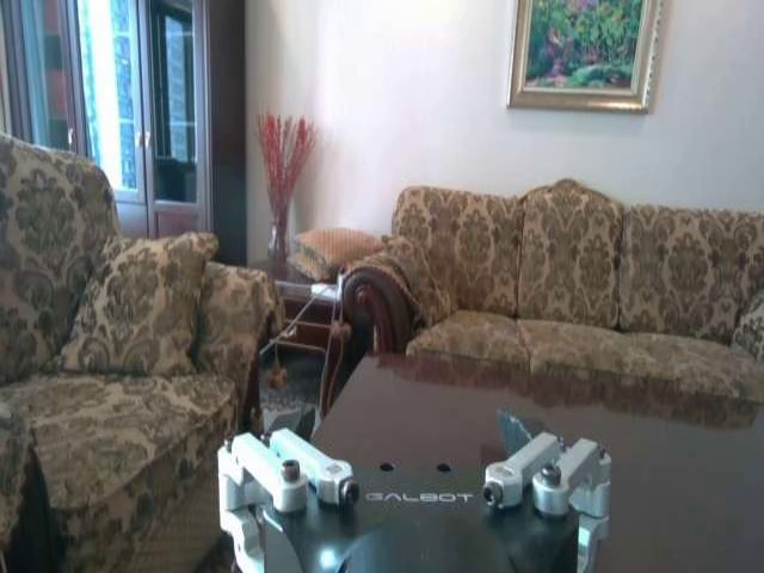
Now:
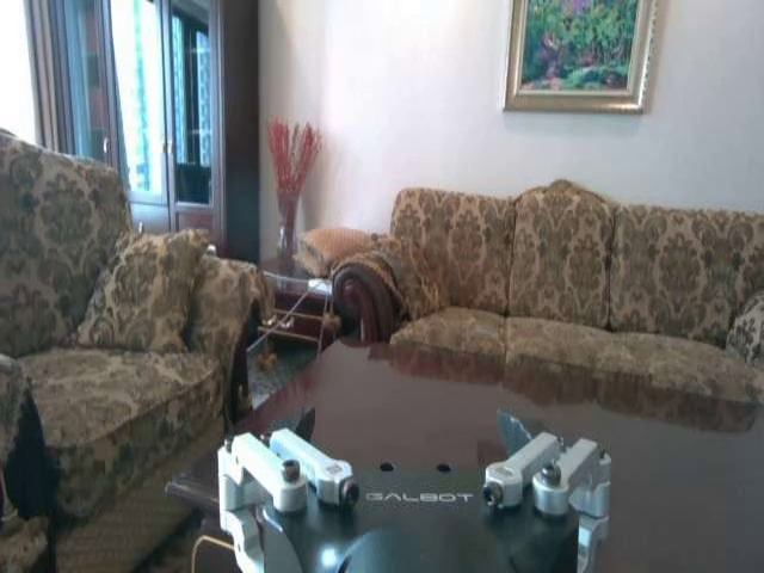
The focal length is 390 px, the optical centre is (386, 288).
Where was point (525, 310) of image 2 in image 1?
[536, 313]
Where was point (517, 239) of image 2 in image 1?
[526, 239]
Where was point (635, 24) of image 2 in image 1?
[640, 23]
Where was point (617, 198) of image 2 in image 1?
[623, 198]
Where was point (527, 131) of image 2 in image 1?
[531, 129]
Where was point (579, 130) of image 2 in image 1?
[583, 129]
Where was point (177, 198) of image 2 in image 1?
[155, 196]
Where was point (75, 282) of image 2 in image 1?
[58, 296]
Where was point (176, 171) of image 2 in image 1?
[154, 166]
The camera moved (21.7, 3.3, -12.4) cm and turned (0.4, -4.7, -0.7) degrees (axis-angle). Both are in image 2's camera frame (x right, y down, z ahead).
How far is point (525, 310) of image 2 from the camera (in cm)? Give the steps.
Same point in image 1: (536, 313)
Lens distortion: small
Without the rotation = (536, 313) rotated by (-0.4, 4.7, 0.7) degrees = (574, 319)
Parallax in x = 574 - 525 = 49 px
Pixels from centre = 574 - 386 = 188 px
Depth = (focal length * move right - pixels from centre * move ahead) / parallax = (390 * 21.7 - 188 * (-12.4)) / 49 = (8463 - (-2331.2)) / 49 = 10794.2 / 49 = 220.3 cm
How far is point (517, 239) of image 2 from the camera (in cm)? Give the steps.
Same point in image 1: (526, 239)
Lens distortion: small, but non-square pixels can throw off triangulation
Depth by eye: about 228.0 cm
